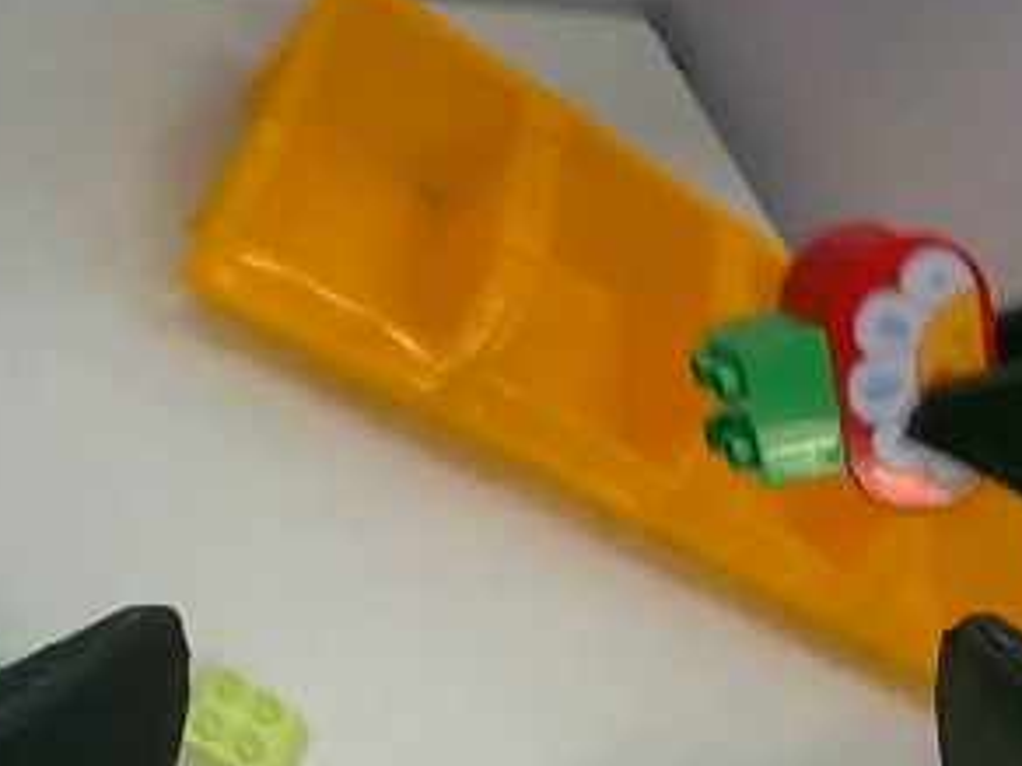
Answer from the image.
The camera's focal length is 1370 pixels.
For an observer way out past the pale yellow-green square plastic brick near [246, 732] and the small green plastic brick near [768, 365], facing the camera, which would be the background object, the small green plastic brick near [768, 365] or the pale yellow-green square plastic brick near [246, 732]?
the small green plastic brick
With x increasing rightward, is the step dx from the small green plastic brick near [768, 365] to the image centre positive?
no
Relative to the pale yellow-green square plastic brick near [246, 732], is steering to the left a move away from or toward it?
toward
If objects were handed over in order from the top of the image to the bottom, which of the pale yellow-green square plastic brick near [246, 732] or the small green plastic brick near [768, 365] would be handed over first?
the small green plastic brick
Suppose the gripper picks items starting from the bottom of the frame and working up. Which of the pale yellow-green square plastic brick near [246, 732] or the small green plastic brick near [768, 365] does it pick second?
the small green plastic brick
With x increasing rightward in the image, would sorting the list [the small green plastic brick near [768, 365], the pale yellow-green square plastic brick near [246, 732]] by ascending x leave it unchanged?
no
